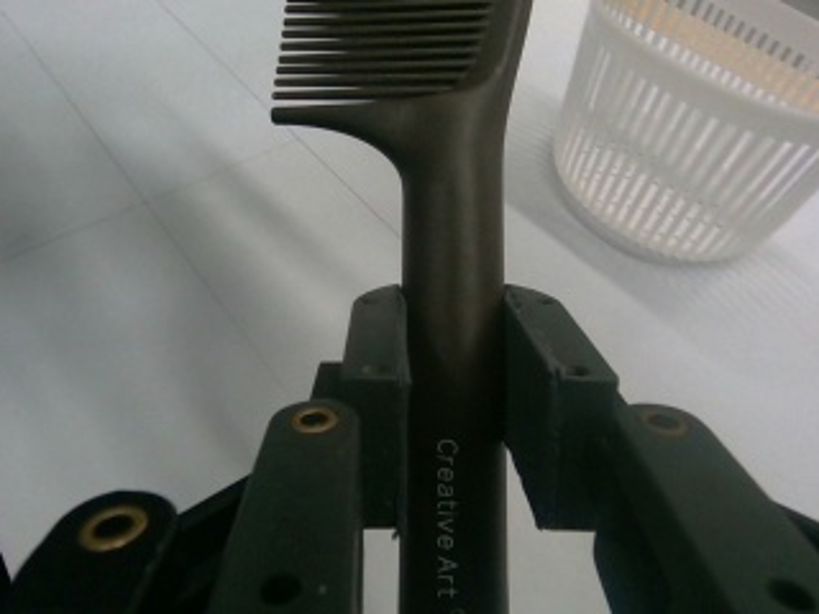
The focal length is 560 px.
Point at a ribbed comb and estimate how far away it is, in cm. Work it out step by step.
Position in the image: (369, 49)
Endpoints: (282, 51), (477, 51)
Span in pixels = 477 − 282 = 195 px
True span ≈ 3.2 cm
Depth = focal length × true span / span in pixels = 560 × 3.2 / 195 = 9.2 cm
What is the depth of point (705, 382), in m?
0.246
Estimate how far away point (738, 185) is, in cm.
23.9
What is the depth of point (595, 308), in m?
0.266
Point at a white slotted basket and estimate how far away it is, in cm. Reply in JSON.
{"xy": [728, 101], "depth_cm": 21.2}
